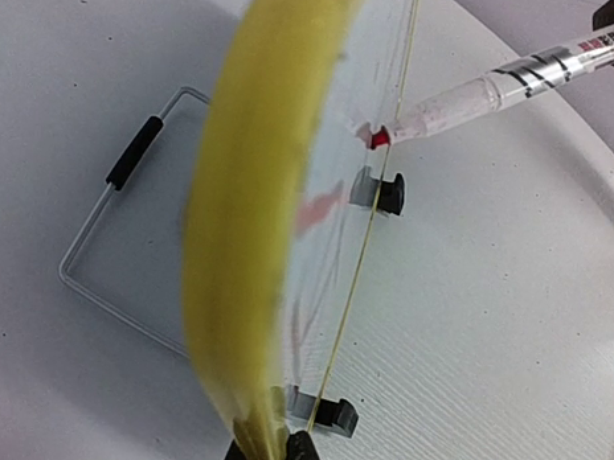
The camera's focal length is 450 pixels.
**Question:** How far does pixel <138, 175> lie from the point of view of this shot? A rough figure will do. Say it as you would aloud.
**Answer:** twenty-five centimetres

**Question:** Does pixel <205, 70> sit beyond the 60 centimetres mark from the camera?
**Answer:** nope

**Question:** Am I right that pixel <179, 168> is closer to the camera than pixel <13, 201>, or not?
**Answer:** nope

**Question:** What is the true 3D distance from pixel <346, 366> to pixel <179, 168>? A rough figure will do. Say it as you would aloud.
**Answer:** fifteen centimetres

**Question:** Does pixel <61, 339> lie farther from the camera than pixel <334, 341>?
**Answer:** nope

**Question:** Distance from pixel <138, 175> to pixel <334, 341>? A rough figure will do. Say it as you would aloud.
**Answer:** fifteen centimetres

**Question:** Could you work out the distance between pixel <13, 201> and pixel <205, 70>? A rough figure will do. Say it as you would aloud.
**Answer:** seventeen centimetres

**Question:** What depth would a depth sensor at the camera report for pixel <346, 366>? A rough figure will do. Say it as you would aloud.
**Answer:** twenty-five centimetres

